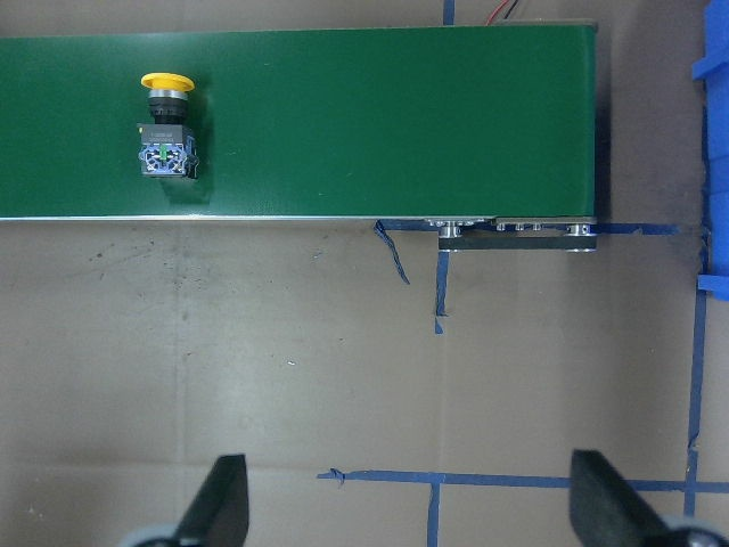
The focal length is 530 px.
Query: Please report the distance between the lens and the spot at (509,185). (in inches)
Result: 16.5 in
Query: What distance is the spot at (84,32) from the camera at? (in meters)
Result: 0.504 m
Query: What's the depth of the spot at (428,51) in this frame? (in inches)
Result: 16.5 in
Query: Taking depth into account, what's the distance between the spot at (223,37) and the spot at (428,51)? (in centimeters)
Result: 16.5 cm
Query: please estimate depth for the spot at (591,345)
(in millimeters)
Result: 491 mm
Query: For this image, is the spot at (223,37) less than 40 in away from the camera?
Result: yes
